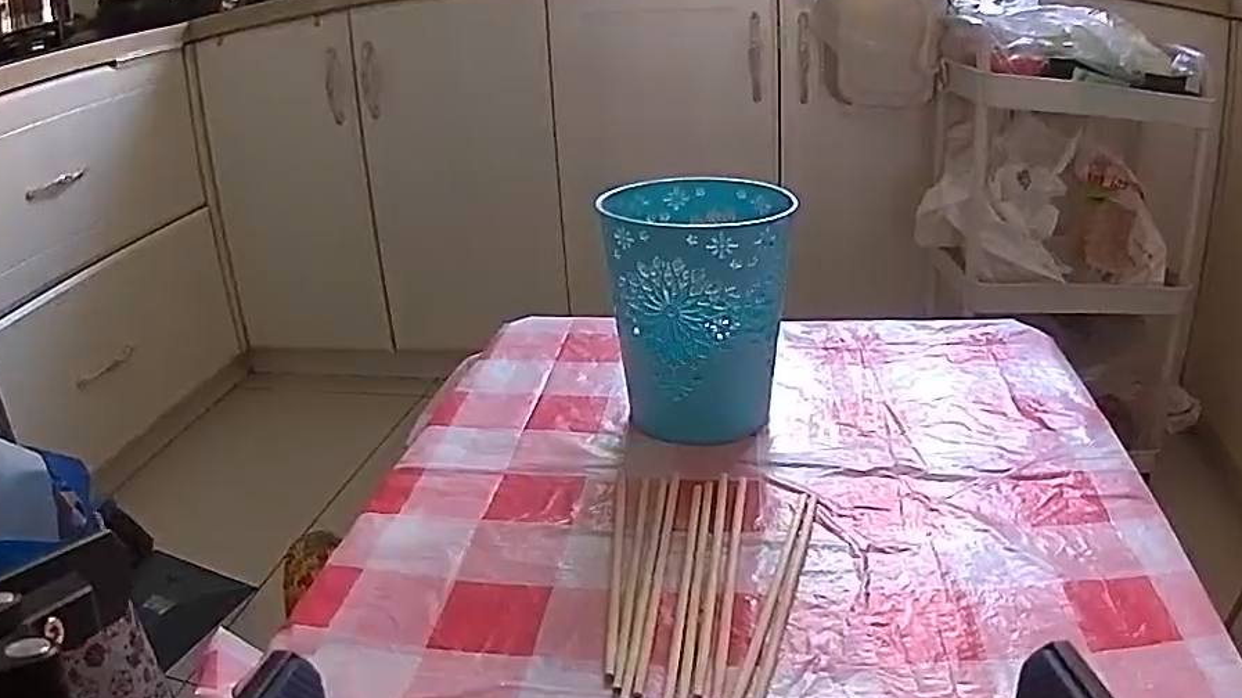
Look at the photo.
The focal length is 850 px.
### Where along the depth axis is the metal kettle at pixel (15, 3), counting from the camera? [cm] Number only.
110.7

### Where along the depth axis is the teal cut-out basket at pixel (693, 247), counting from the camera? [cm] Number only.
50.7

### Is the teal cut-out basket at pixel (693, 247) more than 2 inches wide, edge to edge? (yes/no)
yes

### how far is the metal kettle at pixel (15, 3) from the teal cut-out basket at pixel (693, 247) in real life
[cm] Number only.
156.1

